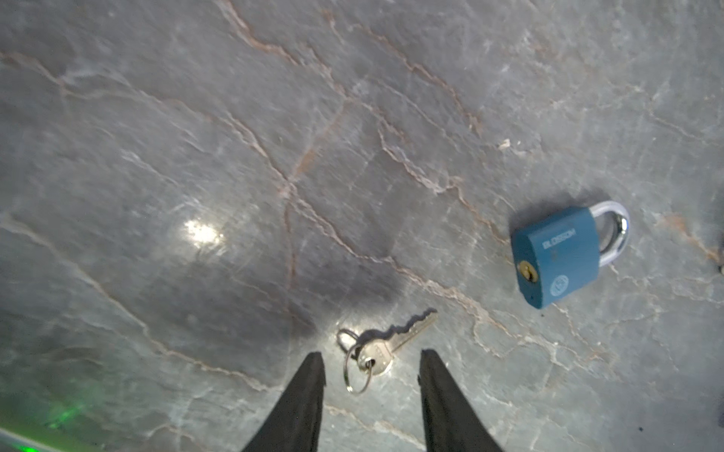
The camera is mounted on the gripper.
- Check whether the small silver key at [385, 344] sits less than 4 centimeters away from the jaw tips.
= yes
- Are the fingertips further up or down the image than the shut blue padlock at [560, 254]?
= down
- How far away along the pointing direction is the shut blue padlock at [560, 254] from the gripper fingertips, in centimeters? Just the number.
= 3.4
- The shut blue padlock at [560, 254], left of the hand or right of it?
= right
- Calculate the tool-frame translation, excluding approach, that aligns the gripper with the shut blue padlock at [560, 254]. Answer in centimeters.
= right: 8.9, then up: 2.4
